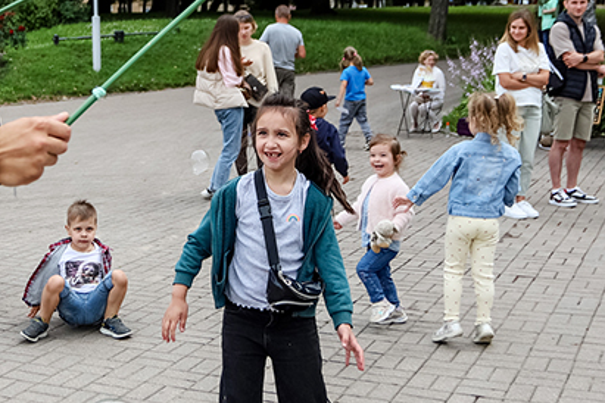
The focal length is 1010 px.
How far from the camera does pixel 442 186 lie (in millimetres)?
5813

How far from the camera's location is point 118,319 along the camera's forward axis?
6.01 m

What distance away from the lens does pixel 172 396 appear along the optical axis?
196 inches

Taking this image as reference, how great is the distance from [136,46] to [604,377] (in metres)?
19.2

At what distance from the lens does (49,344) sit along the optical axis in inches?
226

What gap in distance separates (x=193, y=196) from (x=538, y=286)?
4.27m

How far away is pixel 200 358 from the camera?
5.56 metres

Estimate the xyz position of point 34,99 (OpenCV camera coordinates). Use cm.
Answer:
(-508, -193, 1872)

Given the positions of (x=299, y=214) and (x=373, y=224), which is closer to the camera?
(x=299, y=214)

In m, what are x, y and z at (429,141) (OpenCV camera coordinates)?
(1.79, -0.86, 14.79)

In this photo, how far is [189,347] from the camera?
5727mm

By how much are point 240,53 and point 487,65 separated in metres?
7.35

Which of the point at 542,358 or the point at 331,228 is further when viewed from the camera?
the point at 542,358

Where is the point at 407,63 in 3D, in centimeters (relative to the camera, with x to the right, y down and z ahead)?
(279, -372, 2764)

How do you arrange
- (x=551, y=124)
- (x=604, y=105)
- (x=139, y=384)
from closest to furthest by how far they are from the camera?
1. (x=139, y=384)
2. (x=551, y=124)
3. (x=604, y=105)

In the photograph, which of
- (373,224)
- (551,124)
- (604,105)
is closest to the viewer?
(373,224)

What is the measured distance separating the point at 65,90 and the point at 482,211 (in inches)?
574

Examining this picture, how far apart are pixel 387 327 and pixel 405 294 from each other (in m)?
0.74

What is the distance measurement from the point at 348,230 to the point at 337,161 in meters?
1.10

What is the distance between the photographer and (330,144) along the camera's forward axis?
7.51 meters

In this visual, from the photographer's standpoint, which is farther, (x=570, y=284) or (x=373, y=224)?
(x=570, y=284)

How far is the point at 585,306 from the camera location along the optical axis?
22.1 ft

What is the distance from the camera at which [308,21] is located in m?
30.5
